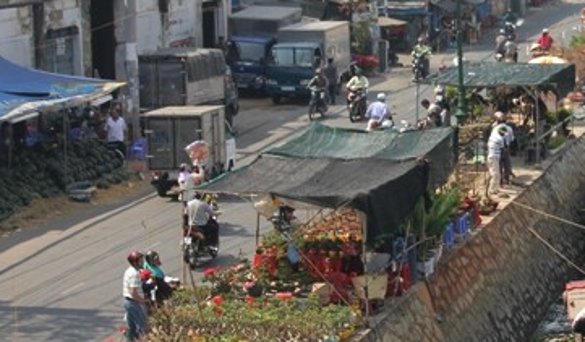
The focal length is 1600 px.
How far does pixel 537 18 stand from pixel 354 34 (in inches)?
858

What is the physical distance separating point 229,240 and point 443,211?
5.03 meters

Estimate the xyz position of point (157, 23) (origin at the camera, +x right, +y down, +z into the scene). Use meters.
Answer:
(-4.07, -4.48, 49.20)

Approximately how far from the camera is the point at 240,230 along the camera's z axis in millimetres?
31930

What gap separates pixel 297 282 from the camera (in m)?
25.1

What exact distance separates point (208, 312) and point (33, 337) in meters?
3.30

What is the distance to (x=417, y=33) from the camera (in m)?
64.5

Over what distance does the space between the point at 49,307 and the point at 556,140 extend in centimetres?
1773

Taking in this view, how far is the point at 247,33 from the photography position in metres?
54.3

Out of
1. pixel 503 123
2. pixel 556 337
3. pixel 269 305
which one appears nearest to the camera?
pixel 269 305

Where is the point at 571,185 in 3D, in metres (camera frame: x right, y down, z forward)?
(7.03, 0.37, 40.11)

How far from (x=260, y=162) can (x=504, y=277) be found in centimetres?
777

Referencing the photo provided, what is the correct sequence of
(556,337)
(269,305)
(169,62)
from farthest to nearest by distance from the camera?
(169,62) > (556,337) > (269,305)

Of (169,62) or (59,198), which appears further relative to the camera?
(169,62)

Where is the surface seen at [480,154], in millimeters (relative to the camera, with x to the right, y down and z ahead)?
(4334, -376, 36812)

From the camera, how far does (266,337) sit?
872 inches

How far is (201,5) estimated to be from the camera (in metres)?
52.9

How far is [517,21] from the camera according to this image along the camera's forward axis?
70.9m

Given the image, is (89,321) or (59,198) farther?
(59,198)

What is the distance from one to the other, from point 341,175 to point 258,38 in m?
28.1

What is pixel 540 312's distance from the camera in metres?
33.0

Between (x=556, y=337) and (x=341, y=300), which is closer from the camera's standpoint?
(x=341, y=300)

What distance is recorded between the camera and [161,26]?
49409 millimetres
